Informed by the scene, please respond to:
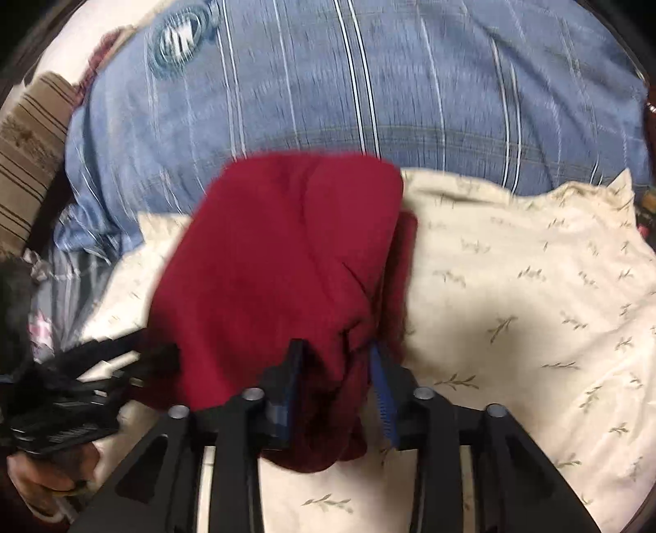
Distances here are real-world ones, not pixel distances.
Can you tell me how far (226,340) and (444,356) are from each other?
12.6 centimetres

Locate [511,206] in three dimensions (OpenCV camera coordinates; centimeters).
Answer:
(18.0, -7.2, 19.8)

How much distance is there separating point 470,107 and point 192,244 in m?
0.275

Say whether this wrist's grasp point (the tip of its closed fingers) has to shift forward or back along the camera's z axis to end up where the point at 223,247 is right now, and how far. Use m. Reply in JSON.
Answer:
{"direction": "forward", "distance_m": 0.035}

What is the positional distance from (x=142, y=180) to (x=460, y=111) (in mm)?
452

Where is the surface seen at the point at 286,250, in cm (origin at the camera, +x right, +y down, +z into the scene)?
(-2.9, -1.7, 15.9)

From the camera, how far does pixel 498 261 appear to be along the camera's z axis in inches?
6.13

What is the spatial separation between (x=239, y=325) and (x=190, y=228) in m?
0.102

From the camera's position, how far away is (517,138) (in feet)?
0.550

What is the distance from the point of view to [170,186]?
30.0 centimetres

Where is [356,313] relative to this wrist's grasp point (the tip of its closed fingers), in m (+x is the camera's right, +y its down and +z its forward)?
(0.012, -0.019, -0.005)

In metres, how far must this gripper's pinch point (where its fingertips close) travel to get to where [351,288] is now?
0.032

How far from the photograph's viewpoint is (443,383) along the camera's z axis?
11.9 cm

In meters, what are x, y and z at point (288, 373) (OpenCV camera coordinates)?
(-0.016, 0.037, 0.090)

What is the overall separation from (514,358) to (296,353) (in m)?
0.124

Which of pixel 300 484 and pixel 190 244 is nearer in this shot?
pixel 300 484

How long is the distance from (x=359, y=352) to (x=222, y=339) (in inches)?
3.10

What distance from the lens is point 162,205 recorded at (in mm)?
319

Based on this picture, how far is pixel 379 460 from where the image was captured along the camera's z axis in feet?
0.320

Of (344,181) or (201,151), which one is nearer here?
(344,181)

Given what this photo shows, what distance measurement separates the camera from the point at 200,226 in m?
0.178

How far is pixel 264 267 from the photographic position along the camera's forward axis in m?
0.155

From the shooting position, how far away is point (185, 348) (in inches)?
5.43

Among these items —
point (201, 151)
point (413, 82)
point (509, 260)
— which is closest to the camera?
point (509, 260)

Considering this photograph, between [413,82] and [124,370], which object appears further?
[413,82]

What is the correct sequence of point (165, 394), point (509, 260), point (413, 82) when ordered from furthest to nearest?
point (413, 82), point (509, 260), point (165, 394)

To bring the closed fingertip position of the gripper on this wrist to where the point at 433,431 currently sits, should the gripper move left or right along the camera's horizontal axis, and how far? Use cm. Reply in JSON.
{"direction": "right", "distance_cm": 2.8}
